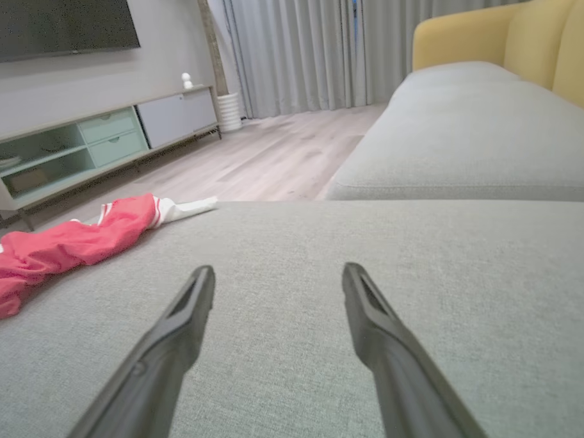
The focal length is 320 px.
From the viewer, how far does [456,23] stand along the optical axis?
7.612 ft

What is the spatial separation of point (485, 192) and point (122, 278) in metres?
0.540

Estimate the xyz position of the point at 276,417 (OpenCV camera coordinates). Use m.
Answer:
(-0.008, 0.115, 0.172)

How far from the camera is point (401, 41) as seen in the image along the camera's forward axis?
128.34 inches

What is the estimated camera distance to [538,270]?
246 mm

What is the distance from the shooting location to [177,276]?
1.033 ft

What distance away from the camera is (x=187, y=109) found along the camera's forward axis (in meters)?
2.718

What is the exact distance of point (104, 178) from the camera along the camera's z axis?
2.494 m

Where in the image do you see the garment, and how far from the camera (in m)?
(50, 249), 0.346 m

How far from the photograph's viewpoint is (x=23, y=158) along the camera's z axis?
6.030 feet

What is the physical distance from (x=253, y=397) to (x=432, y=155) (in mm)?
562

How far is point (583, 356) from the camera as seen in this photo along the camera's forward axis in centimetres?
17.7

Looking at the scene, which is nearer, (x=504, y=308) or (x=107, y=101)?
(x=504, y=308)

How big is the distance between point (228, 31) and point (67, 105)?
2.293 m

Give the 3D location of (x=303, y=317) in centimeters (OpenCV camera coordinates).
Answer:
(0.8, 7.5, 23.4)

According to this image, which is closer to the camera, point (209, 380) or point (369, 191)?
point (209, 380)

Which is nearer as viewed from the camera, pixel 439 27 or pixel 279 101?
pixel 439 27

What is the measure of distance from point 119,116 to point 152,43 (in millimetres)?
1090
